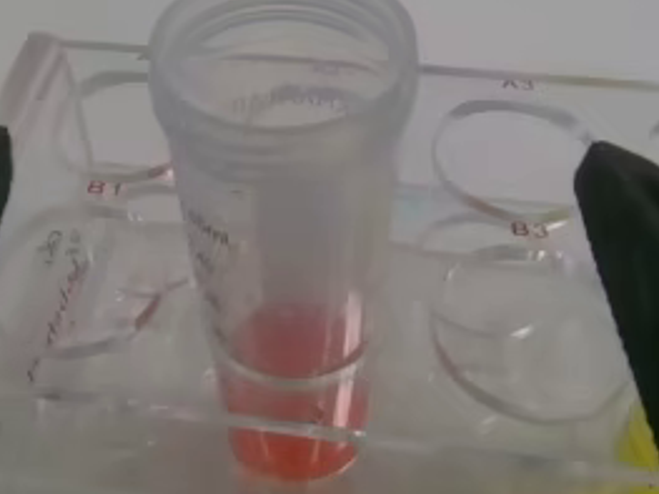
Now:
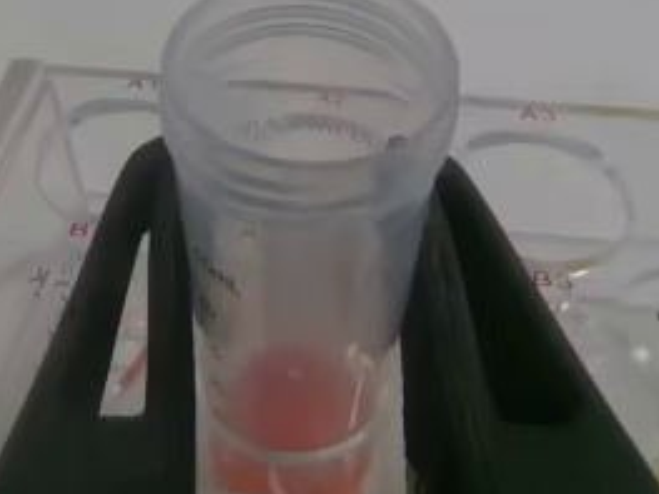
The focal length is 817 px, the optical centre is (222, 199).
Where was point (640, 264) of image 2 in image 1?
hidden
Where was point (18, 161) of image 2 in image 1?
[35, 128]
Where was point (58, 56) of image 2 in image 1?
[70, 31]
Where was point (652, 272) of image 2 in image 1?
hidden
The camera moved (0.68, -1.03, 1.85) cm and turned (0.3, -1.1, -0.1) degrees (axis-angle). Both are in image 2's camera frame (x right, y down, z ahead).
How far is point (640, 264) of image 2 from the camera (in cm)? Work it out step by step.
In image 1: hidden, so can't triangulate
Depth ≈ 21.3 cm
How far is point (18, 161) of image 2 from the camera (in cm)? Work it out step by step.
In image 1: (35, 128)
Lens distortion: small
With the camera's turn undone = (35, 128) rotated by (-0.3, 1.1, 0.1) degrees = (52, 132)
Disparity in x = 52 - 18 = 34 px
Pixels from centre = 52 - 222 = -170 px
Depth = (focal length · move right - pixels from centre · move ahead) / disparity = (817 · 0.68 - (-170) · 1.85) / 34 = (555.56 - (-314.5)) / 34 = 870.06 / 34 = 25.6 cm
